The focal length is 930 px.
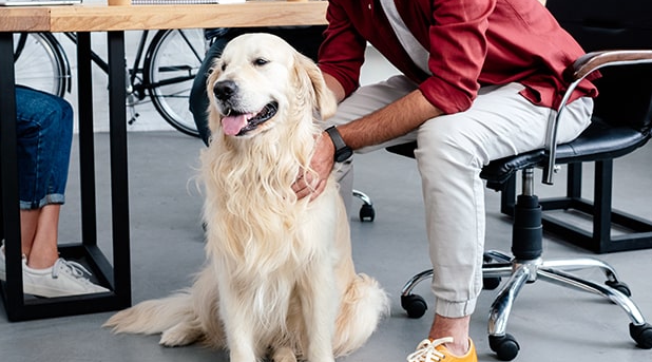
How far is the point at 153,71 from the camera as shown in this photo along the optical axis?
530cm

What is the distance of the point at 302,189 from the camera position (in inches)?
76.0

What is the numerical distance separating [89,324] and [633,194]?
2.36 m

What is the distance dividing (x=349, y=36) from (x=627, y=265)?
1195 mm

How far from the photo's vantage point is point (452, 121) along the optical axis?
1.96 meters

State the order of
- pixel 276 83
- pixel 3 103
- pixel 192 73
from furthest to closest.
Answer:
pixel 192 73
pixel 3 103
pixel 276 83

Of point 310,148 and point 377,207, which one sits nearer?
point 310,148

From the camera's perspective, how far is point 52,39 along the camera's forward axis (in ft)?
16.6

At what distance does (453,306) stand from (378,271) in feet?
2.80

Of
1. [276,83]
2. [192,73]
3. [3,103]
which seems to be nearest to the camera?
[276,83]

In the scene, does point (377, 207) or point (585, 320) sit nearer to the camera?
point (585, 320)

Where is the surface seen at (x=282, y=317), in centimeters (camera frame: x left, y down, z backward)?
(9, 29, -200)

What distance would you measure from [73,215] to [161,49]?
1.98m

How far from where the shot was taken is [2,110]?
2.28 metres

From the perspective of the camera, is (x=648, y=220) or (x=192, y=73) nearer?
(x=648, y=220)

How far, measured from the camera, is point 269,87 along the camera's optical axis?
1836 mm

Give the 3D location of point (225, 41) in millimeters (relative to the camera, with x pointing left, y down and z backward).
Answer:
(320, -442, -2952)

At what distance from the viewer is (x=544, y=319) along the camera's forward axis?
2.40 meters

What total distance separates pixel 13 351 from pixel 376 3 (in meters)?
1.19

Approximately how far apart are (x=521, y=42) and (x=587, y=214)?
156cm

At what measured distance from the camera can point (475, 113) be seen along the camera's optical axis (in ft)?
6.60

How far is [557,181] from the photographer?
4.10 meters

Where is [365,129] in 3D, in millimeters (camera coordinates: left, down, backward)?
(-87, -114, -2048)
